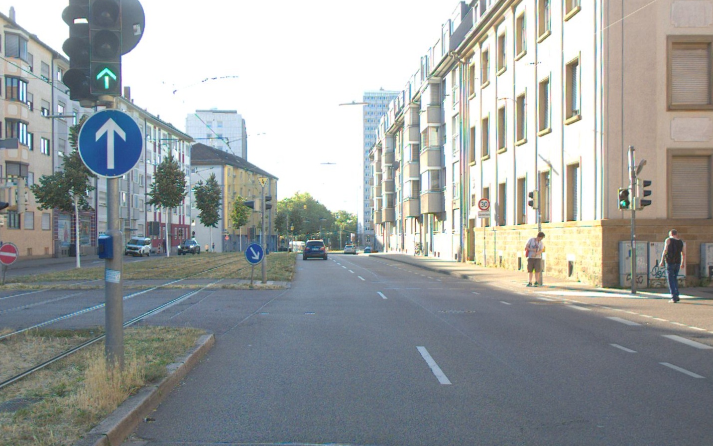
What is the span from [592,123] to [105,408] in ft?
74.5

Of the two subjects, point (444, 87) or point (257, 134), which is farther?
point (444, 87)

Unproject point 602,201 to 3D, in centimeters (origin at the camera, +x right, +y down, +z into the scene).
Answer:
(775, -64, 2571)

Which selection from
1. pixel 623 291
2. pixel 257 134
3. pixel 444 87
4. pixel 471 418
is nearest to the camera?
pixel 471 418

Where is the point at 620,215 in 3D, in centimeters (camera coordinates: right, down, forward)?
(828, -23, 2554)

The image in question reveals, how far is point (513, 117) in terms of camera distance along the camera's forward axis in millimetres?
35946

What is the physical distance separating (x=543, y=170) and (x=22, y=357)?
2486 cm

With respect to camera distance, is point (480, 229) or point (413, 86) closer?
point (480, 229)

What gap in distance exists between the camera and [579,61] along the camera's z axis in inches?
1093

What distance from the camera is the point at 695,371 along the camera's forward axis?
31.8 ft

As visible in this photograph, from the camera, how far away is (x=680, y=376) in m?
9.39

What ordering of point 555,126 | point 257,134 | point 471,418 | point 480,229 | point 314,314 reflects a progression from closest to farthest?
point 471,418 < point 314,314 < point 555,126 < point 257,134 < point 480,229

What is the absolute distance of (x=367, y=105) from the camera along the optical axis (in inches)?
1684

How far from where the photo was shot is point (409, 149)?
6382 cm

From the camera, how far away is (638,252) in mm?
25115

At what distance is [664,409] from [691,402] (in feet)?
1.75

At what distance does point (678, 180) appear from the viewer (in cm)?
2589

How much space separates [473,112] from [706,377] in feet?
119

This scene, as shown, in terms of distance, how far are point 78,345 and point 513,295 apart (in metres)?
14.3

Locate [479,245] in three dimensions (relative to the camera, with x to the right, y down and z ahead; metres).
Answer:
(6.46, 1.14, 42.41)

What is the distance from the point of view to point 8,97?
5633 centimetres

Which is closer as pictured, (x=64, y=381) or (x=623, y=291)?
(x=64, y=381)

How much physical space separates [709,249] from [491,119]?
16.4 m
